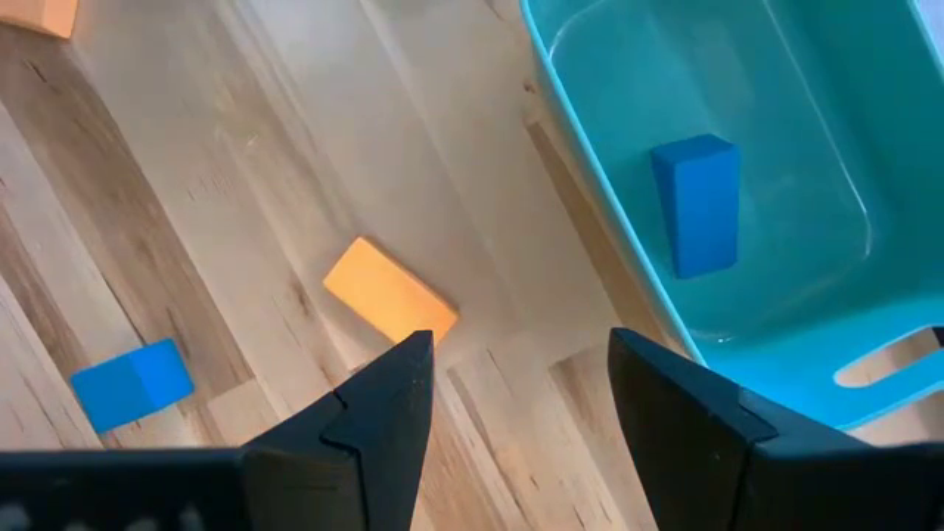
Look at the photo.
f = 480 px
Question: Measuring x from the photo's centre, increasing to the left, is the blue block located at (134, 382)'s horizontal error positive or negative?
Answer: positive

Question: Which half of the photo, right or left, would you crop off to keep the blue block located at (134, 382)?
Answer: right

